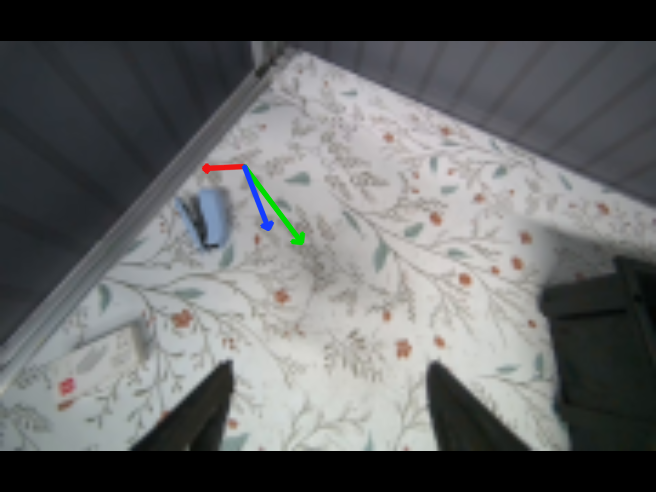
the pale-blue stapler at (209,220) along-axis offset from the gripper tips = 0.145 meters
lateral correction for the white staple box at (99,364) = Left
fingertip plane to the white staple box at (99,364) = 0.057 meters
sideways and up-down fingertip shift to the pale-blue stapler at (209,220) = Left 0.113 meters, up 0.008 meters
